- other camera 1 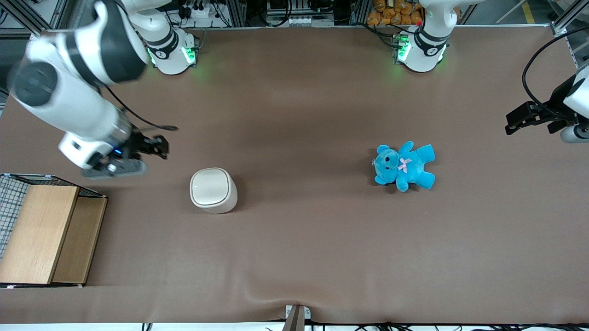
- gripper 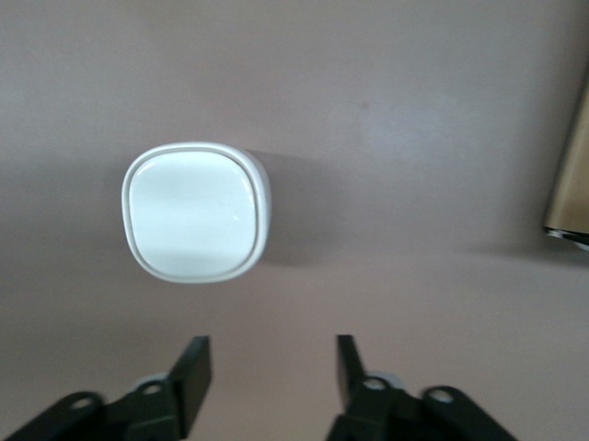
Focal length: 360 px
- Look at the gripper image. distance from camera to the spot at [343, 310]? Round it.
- About 0.48 m from the camera.
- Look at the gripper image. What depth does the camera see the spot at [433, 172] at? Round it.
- The camera is 0.44 m from the spot at [433, 172].
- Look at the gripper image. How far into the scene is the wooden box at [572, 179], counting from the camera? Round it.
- 0.42 m.
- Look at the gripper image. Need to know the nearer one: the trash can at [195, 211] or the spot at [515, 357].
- The trash can at [195, 211] is closer.
